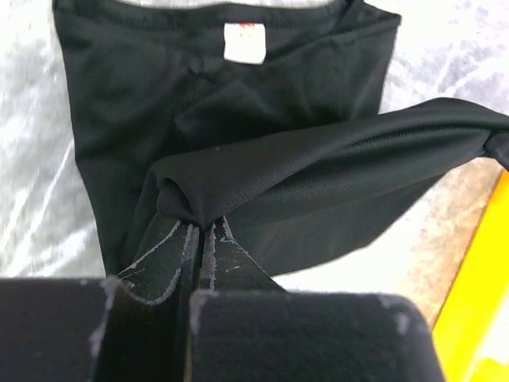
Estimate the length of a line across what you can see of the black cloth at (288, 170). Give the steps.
Actual size ≈ 22.0 cm
Edge pixels: (288, 9), (288, 271)
Size in the image = 271 - 9 = 262 px
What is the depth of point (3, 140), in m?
0.203
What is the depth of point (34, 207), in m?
0.220
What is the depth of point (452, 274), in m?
0.508
